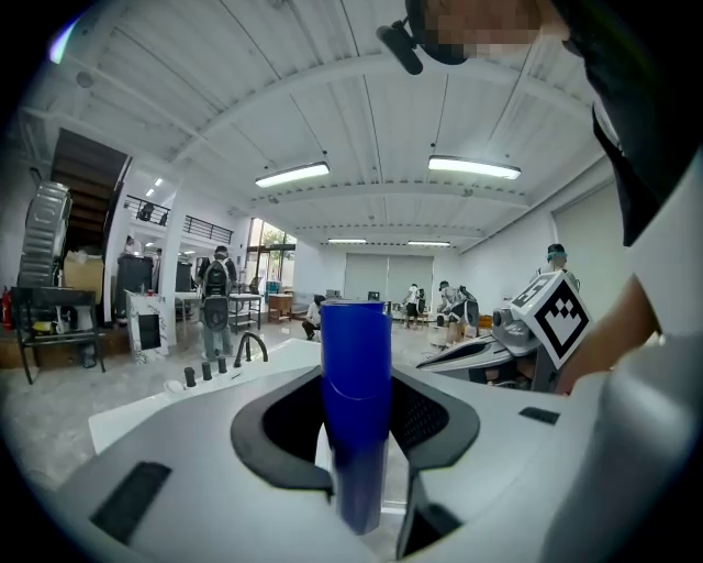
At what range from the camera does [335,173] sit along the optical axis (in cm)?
235.4

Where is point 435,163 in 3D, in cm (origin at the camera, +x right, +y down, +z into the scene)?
(96.5, -137.3, 154.0)

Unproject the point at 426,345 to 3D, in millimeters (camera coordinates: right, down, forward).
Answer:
(1577, 1320, 3174)

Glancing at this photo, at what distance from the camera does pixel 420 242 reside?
433.8 centimetres

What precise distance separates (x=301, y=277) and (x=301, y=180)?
315.0 cm

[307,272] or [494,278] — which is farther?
[307,272]

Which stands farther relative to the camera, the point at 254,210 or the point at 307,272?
the point at 307,272

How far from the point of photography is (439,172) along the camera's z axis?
2.037 m

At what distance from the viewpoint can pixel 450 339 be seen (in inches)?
103.94

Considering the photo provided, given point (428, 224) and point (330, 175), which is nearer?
point (330, 175)

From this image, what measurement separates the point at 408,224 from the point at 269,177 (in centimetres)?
336.5

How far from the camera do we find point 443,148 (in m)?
1.597

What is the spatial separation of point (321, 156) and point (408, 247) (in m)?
3.570

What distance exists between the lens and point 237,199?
2.825 meters

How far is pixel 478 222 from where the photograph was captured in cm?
331.9

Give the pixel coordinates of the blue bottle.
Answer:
(354, 419)

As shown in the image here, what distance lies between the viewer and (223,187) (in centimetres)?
242.9

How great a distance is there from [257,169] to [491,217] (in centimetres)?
475.5
